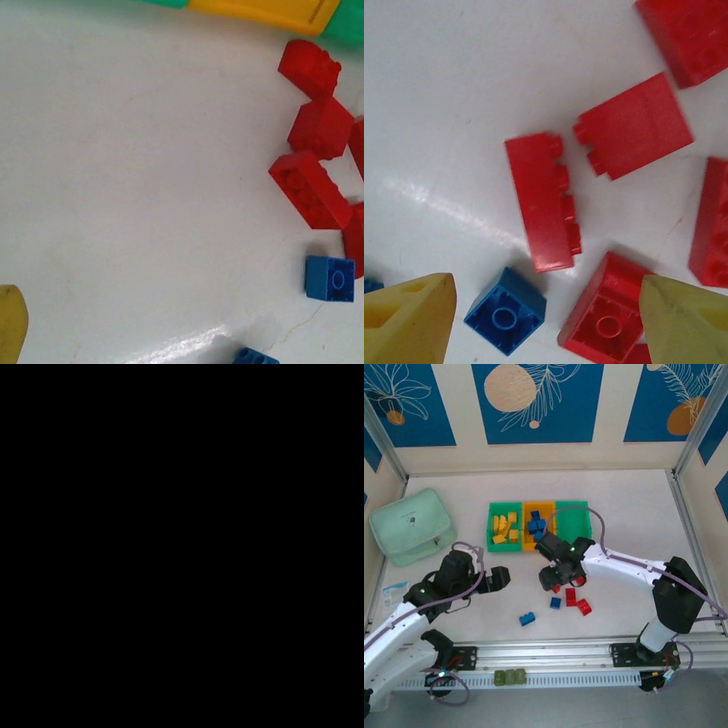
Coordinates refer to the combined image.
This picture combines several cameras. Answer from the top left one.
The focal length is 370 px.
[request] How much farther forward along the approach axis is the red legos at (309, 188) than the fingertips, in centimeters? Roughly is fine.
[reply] 16
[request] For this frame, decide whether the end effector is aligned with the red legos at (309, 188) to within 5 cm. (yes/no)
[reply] no
